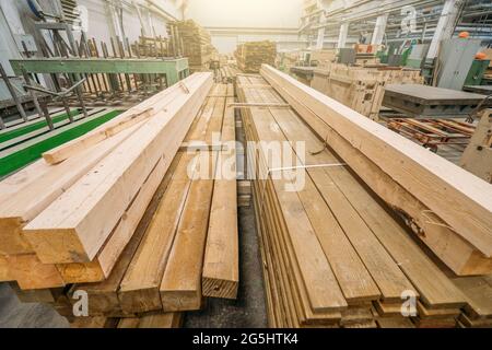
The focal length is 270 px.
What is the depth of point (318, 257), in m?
1.33
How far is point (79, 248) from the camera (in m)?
1.12
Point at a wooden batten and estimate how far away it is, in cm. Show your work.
Pixel: (109, 185)
Opposite edges: (42, 259), (210, 76)
Size in pixels = sqrt((210 - 42)^2 + (259 - 76)^2) = 248 px
Physical size: about 118.7 cm
Depth = focal length * physical size / size in pixels = 270 * 118.7 / 248 = 129.2 cm
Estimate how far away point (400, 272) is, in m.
1.28
